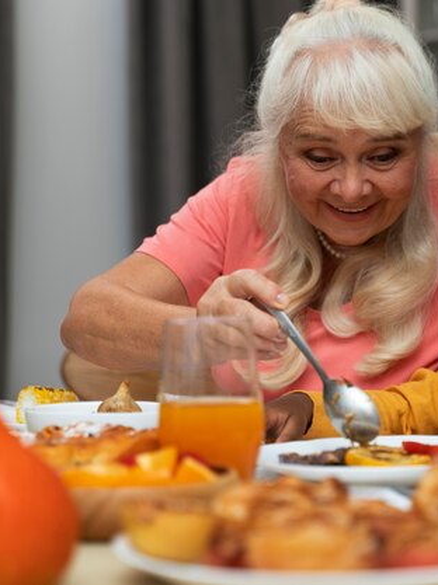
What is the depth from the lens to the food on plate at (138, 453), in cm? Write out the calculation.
Opposite edges: (31, 447), (221, 474)
Actual span across the view: about 13.2 cm
Apparent span = sqrt((221 - 31)^2 + (474 - 447)^2) = 192 px
Focal length: about 1120 px
Distance = focal length * actual span / apparent span = 1120 * 13.2 / 192 = 77.0 cm
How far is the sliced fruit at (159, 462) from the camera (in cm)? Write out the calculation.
Opposite edges: (135, 461), (177, 461)
Actual span across the view: about 2.8 cm
Apparent span = 177 - 135 = 42 px
Distance = focal length * actual span / apparent span = 1120 * 2.8 / 42 = 74.7 cm
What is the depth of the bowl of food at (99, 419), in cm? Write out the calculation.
Opposite edges: (24, 418), (158, 414)
Actual span across the view: about 12.5 cm
Apparent span = sqrt((158 - 24)^2 + (418 - 414)^2) = 134 px
Distance = focal length * actual span / apparent span = 1120 * 12.5 / 134 = 104.5 cm
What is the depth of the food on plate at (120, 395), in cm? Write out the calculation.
Opposite edges: (97, 409), (141, 409)
Actual span across the view: about 4.6 cm
Apparent span = 141 - 97 = 44 px
Distance = focal length * actual span / apparent span = 1120 * 4.6 / 44 = 117.1 cm
